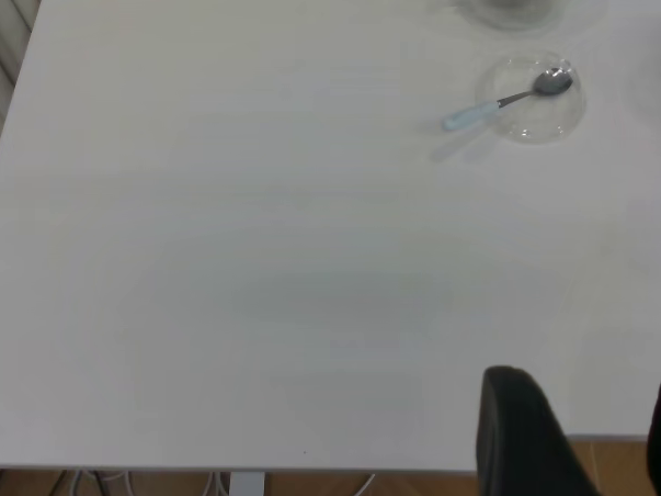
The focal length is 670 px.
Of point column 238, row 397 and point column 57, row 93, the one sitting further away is point column 57, row 93.
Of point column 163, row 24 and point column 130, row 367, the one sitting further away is point column 163, row 24.
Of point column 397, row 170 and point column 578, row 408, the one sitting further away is point column 397, row 170.
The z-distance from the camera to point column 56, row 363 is 18.8 inches.
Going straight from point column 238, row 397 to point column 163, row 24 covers 13.9 inches.
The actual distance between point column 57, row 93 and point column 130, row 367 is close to 10.2 inches.
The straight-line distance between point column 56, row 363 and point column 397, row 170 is 11.5 inches.
